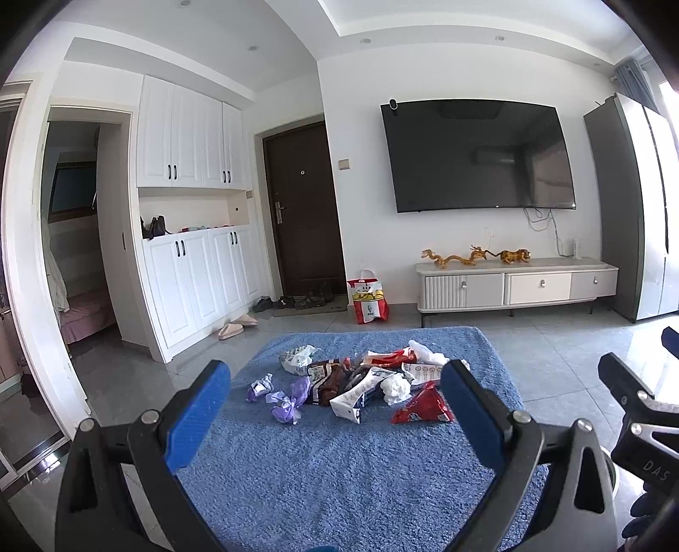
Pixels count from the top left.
Is the camera more than 5 feet away from the point at [263, 226]? Reply YES or NO. YES
How far does the point at [434, 316] lie from the point of view of this shot? I need it in feet. 6.2
Which is farther away in this picture, the point at [285, 300] or the point at [492, 448]? point at [285, 300]
